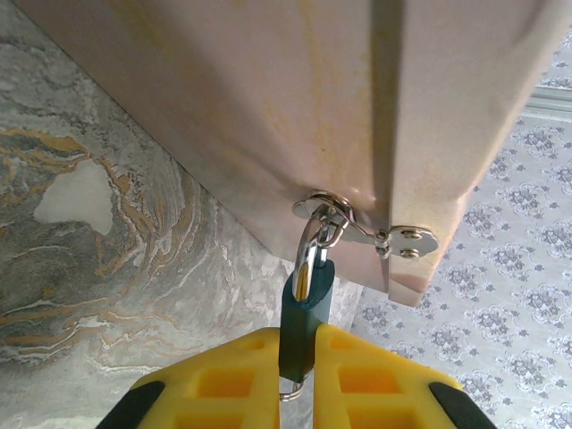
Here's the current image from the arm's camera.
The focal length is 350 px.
**Question:** Is the silvery hasp at (393, 239) less than 2 centimetres away from the gripper tips or not? Return a boolean.
**Answer:** False

**Question:** Current distance from fingertips to the padlock at (302, 315)? (in centimetres) No need to be exact. Digits only.
**Answer:** 2

